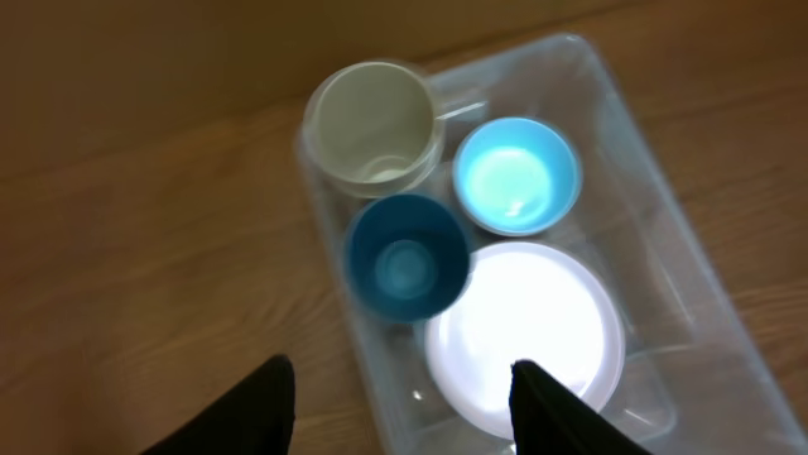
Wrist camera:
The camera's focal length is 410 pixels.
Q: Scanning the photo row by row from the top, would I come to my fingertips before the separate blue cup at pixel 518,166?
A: no
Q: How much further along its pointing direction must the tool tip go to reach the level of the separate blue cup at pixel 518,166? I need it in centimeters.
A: 36.0
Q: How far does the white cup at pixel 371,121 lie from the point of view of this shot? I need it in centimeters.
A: 35.1
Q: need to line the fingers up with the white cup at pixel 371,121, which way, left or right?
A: left
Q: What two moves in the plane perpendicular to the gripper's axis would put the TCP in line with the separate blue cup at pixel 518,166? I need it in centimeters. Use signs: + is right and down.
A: [12.2, 6.3]
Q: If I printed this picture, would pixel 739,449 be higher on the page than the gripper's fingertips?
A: no
